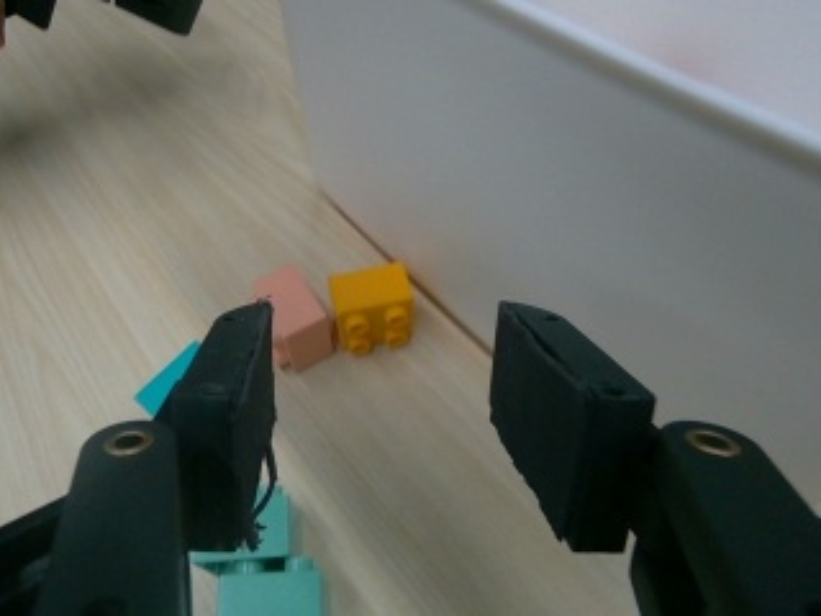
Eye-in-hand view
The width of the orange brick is 3 cm.
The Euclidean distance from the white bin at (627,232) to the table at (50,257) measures 27 cm.
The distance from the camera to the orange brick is 22 cm.
